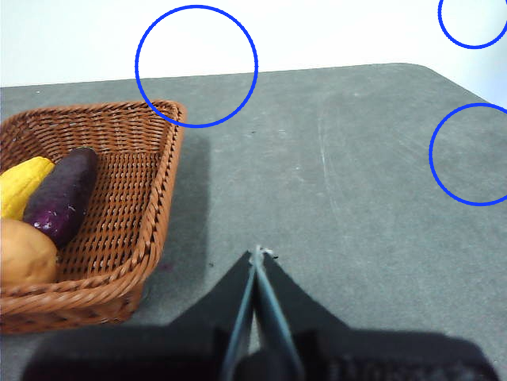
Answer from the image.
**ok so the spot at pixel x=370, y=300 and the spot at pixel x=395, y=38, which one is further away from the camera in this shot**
spot at pixel x=395, y=38

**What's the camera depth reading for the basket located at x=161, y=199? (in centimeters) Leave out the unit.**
26.6

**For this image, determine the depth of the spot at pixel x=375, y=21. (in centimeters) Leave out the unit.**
68.4

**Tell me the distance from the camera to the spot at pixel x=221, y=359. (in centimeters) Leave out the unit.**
6.5

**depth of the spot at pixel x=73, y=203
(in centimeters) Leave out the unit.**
29.8

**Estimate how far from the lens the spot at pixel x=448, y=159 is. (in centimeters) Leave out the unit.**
42.0

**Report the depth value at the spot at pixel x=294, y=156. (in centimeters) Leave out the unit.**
43.7

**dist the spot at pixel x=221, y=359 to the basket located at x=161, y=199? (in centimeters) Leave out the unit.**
21.3

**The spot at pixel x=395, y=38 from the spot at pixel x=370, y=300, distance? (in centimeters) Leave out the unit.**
61.5

